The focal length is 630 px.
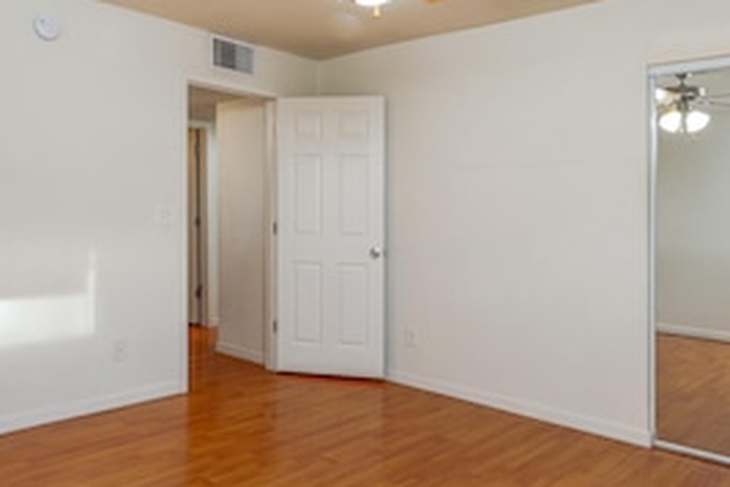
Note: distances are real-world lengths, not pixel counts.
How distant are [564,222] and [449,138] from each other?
39.5 inches

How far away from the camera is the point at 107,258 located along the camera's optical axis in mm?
3826

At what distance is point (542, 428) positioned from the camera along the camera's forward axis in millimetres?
3785

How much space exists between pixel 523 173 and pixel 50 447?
308 cm

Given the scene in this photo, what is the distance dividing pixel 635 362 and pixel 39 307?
10.9 feet

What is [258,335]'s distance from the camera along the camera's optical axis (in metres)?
5.18

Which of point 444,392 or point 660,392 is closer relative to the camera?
point 660,392

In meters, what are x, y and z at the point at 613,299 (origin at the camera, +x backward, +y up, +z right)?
(-3.64, -0.30, 1.39)

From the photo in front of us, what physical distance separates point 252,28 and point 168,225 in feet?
4.71

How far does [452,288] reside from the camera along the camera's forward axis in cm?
437

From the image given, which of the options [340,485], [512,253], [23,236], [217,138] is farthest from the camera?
[217,138]

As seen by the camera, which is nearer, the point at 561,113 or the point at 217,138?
the point at 561,113

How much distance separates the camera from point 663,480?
3.10 m

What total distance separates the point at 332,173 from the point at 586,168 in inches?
71.3

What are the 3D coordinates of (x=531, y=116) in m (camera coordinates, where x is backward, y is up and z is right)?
(-3.93, 0.80, 1.02)

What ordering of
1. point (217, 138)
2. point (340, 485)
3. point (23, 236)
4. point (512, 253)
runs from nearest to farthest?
point (340, 485), point (23, 236), point (512, 253), point (217, 138)

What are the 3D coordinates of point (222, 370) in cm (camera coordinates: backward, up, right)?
(-490, -96, -111)

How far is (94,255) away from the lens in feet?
12.3

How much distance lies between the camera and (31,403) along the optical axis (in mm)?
3513

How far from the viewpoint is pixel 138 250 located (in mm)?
3977

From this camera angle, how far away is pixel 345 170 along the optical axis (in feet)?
15.3

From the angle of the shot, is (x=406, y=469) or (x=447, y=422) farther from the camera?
(x=447, y=422)

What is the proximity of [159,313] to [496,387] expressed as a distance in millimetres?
2229
